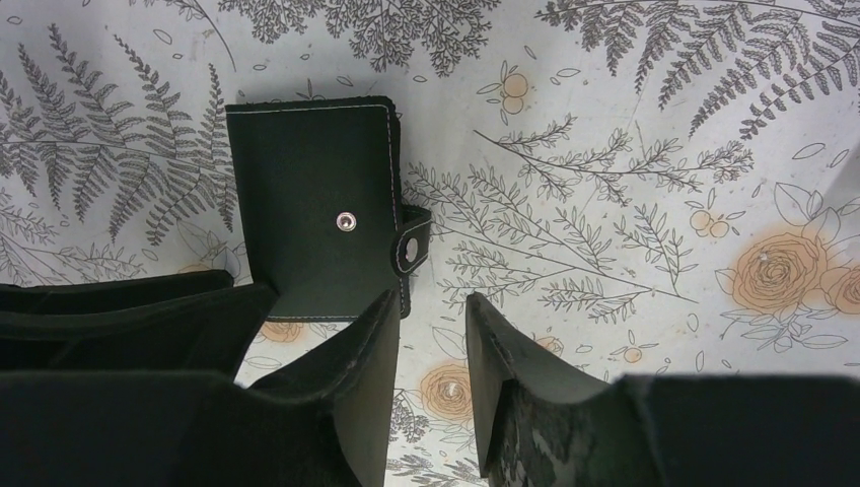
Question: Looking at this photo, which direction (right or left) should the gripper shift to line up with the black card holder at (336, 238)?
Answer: left

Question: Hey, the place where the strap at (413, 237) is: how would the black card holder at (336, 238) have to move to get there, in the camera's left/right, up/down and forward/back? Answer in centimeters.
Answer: 3.6 right, 0.0 up, 1.3 back

